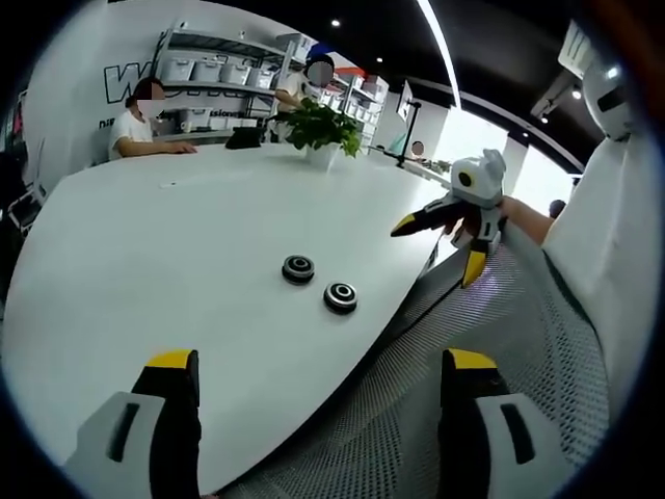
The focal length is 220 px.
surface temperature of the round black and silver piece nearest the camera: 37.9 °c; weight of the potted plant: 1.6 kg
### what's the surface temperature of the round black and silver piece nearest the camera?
its surface temperature is 37.9 °c.

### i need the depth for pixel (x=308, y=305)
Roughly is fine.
Roughly 26 cm from the viewpoint.

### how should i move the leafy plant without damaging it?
hold it by the white pot and keep it upright so the leaves don't get crushed.

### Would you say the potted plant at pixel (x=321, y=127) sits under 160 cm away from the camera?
yep

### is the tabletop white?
yes, the tabletop is white.

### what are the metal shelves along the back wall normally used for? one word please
storage

